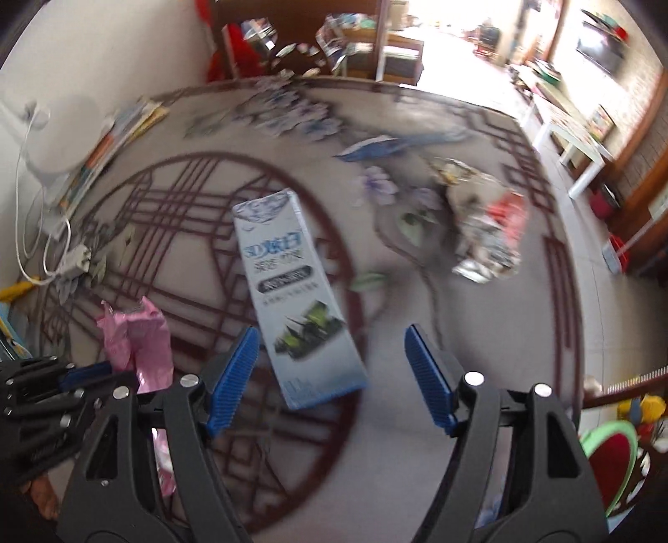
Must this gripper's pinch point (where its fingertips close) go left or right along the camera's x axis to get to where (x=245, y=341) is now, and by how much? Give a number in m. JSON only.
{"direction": "left", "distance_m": 0.039}

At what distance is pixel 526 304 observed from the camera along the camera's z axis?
0.590ft

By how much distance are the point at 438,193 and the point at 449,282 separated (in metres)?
0.095

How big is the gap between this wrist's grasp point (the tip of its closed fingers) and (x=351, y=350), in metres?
0.017

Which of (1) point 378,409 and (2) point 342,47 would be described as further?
(2) point 342,47

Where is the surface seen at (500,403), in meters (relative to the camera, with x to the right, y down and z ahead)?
(0.052, 0.044, 0.058)

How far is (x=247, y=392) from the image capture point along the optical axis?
0.519ft

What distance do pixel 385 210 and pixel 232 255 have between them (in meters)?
0.140

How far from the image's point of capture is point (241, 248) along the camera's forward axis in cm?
16.7

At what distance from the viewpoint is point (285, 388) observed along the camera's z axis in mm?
126

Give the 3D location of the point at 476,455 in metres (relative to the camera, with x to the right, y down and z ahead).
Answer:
(0.036, 0.048, 0.042)

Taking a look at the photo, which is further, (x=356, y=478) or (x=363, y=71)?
(x=363, y=71)

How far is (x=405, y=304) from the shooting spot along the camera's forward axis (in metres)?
0.186

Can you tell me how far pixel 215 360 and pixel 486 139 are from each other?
392 mm

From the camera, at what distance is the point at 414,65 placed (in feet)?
4.165

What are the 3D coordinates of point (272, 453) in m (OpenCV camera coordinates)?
(-0.041, 0.132, 0.137)

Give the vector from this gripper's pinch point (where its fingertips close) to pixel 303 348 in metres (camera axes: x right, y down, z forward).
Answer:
(-0.017, 0.012, 0.008)

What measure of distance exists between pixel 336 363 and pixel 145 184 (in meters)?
0.316

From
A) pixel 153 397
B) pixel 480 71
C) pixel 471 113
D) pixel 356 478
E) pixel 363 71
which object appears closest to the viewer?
pixel 153 397

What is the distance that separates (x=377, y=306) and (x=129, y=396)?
0.539 ft

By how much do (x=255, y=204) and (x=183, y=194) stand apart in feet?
0.410

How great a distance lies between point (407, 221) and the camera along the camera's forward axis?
22.0 centimetres

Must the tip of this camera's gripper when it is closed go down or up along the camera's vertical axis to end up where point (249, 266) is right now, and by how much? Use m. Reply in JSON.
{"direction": "up", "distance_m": 0.033}

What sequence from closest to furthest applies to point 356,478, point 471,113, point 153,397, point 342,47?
1. point 153,397
2. point 356,478
3. point 471,113
4. point 342,47

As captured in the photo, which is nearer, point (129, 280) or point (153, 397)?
point (153, 397)

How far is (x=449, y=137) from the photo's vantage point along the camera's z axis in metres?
0.282

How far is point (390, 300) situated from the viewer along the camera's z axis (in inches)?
7.37
